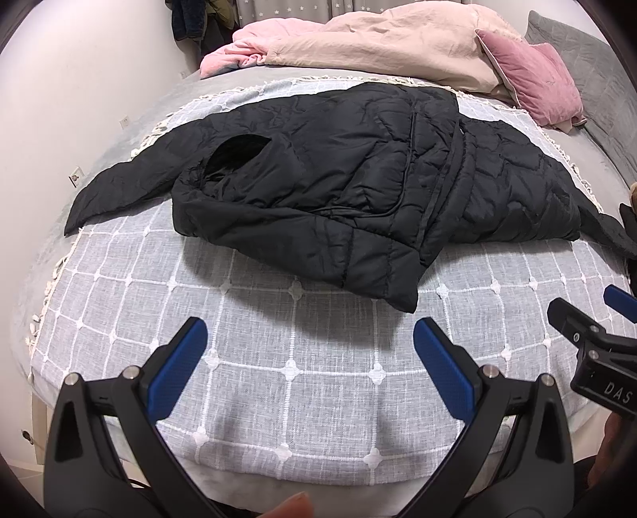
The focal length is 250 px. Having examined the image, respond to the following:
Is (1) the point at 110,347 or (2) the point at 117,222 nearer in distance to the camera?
(1) the point at 110,347

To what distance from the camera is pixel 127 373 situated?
0.202 ft

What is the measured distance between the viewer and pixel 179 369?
8.0 cm

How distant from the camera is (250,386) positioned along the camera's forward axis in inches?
6.87

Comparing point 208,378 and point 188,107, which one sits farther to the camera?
point 188,107

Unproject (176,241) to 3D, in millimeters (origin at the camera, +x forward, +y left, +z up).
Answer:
(265, 159, 18)

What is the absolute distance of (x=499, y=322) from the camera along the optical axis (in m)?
0.183

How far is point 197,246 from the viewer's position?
257 mm

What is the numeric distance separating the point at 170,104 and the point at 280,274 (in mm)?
737

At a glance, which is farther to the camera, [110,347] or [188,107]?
[188,107]

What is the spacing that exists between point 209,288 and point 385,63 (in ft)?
2.769

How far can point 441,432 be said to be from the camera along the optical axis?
0.138 meters

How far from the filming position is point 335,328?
0.199 metres

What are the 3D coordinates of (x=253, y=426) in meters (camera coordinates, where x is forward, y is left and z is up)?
(0.156, 0.044, -0.132)

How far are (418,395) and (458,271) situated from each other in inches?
5.06

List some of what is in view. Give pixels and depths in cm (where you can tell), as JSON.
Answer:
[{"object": "black quilted puffer jacket", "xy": [339, 183]}, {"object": "grey checked bedspread", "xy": [278, 358], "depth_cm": 18.7}]

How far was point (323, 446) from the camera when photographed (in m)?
0.145

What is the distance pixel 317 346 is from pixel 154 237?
9.51 inches
